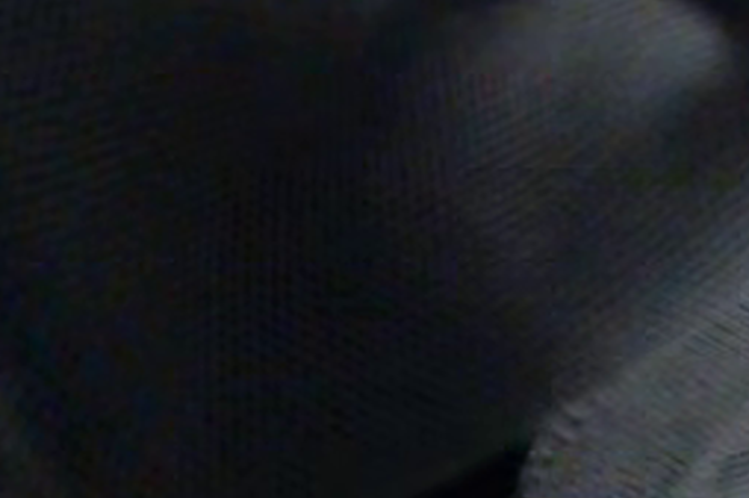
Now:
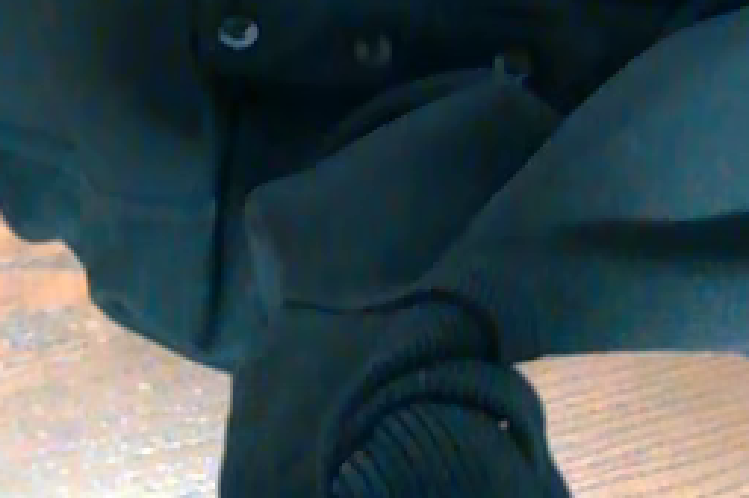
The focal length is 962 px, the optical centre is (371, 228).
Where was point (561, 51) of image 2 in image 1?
out of view
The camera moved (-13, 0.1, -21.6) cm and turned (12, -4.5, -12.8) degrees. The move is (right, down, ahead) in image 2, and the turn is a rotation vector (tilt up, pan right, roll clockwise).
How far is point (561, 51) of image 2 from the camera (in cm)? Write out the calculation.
Same point in image 1: out of view, so can't triangulate
Depth by eye ≈ 29.5 cm
